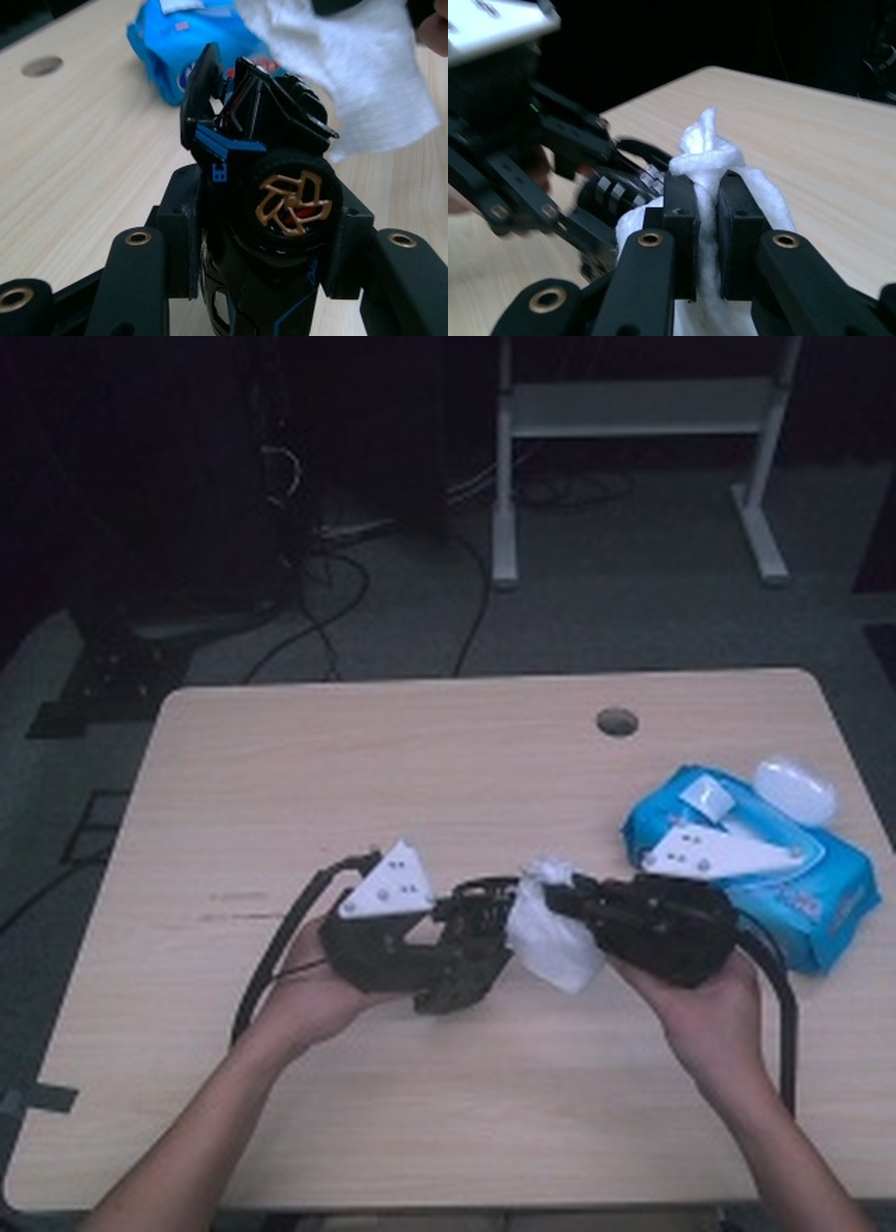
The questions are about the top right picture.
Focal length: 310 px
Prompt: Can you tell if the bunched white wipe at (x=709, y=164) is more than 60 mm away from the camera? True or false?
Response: True.

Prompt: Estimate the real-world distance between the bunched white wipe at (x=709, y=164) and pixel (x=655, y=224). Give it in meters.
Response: About 0.026 m.

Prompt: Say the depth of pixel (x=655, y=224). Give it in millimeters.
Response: About 83 mm.

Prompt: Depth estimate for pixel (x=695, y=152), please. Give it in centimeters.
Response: About 10.1 cm.

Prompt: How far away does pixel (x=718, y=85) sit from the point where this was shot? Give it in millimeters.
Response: About 585 mm.

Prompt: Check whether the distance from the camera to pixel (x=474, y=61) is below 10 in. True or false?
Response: True.

